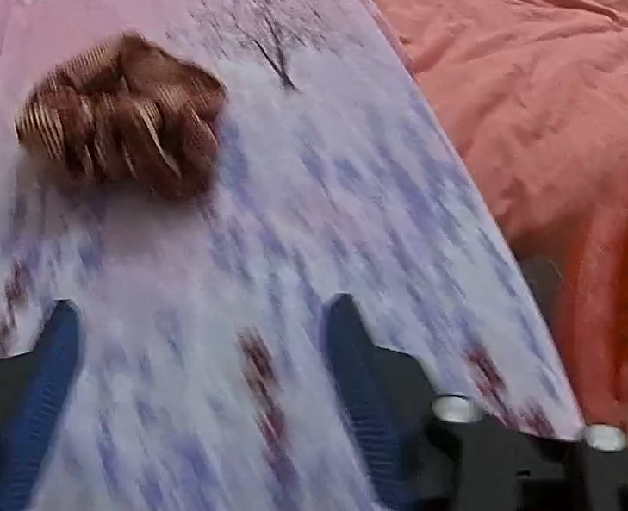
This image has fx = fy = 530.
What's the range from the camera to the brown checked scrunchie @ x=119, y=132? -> In camera coordinates, the brown checked scrunchie @ x=119, y=132 has a depth of 17.7 centimeters.
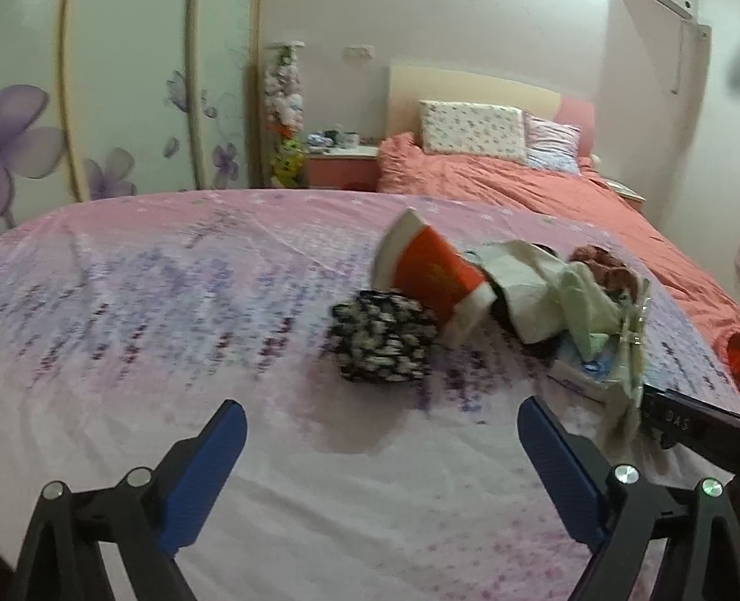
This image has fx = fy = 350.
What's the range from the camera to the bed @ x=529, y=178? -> In camera coordinates, the bed @ x=529, y=178 has a depth of 165.0 centimeters.
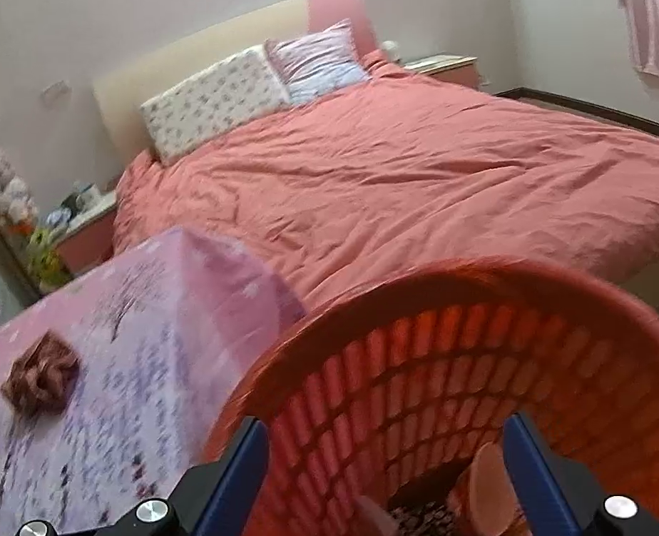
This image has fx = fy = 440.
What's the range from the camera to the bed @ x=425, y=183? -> In camera coordinates, the bed @ x=425, y=183 has a depth of 96.8 centimeters.
